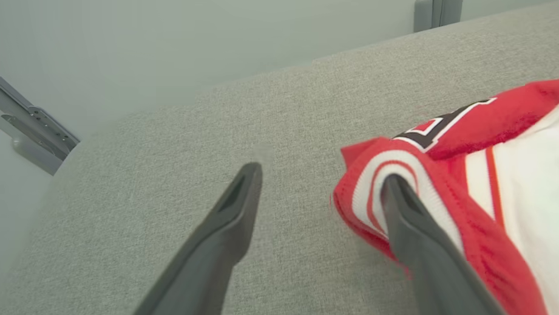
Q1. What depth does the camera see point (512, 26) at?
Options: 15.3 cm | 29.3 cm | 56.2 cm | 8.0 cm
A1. 29.3 cm

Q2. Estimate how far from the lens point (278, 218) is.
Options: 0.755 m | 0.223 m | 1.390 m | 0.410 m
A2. 0.223 m

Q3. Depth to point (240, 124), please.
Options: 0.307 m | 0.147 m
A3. 0.307 m

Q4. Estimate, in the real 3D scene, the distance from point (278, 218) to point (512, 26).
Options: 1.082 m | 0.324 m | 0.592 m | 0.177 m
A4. 0.324 m

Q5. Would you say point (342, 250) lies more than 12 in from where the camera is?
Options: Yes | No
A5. No

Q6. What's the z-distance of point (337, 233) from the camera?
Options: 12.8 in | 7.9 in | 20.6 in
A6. 7.9 in

